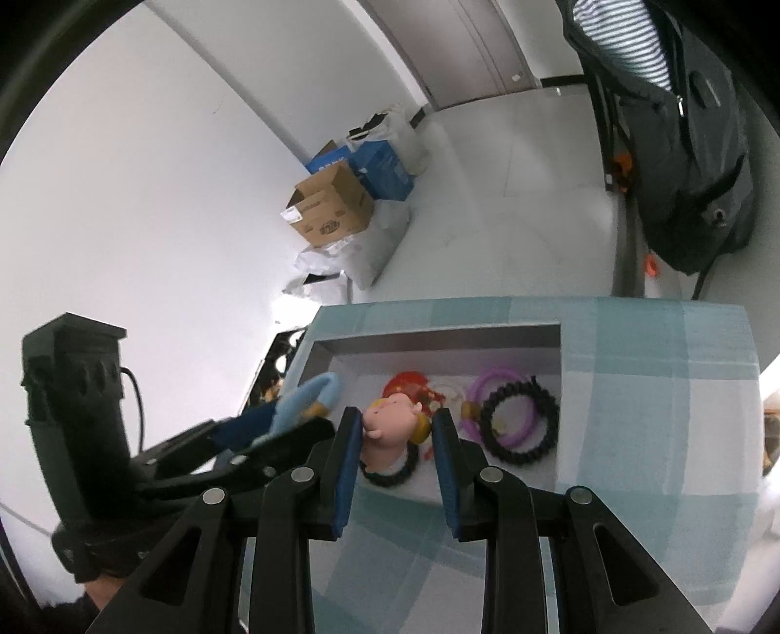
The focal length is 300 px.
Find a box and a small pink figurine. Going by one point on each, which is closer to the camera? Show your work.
Box: at (329, 208), depth ≈ 94.7 cm
Small pink figurine: at (394, 421), depth ≈ 11.1 cm
Depths: 11.1 < 94.7
Closer to the camera: small pink figurine
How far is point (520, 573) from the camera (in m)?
0.04
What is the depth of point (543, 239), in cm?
77.1
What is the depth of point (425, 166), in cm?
135.5
